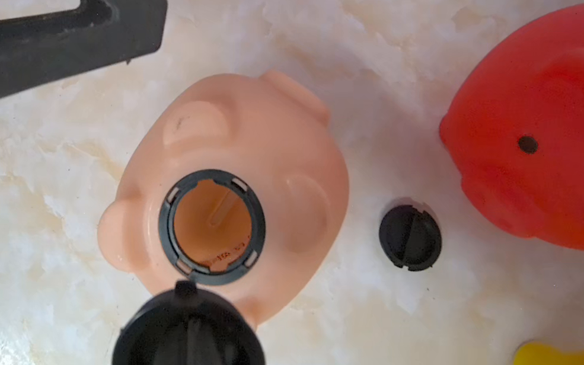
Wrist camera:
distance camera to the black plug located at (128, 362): 9.4 cm
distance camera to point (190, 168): 16.3 cm
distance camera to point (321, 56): 28.2 cm
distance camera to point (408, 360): 27.3 cm
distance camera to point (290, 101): 18.0 cm
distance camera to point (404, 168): 28.4 cm
